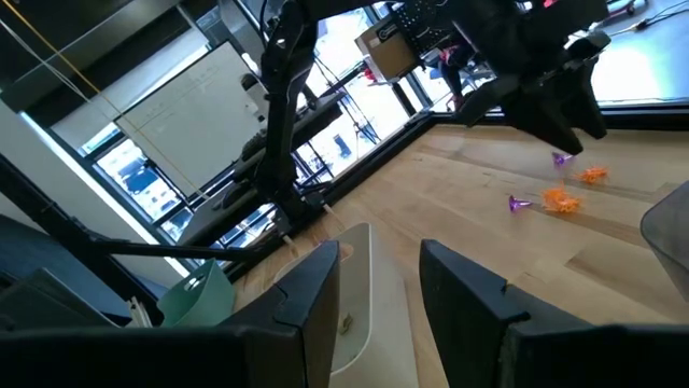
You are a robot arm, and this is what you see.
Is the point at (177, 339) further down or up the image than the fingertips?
down

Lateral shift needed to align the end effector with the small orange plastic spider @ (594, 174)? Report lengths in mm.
236mm to the right

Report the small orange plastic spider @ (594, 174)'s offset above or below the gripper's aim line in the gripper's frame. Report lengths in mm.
48mm down

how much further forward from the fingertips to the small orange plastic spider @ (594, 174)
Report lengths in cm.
around 24.0cm

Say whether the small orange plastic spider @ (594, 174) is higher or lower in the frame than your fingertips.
higher

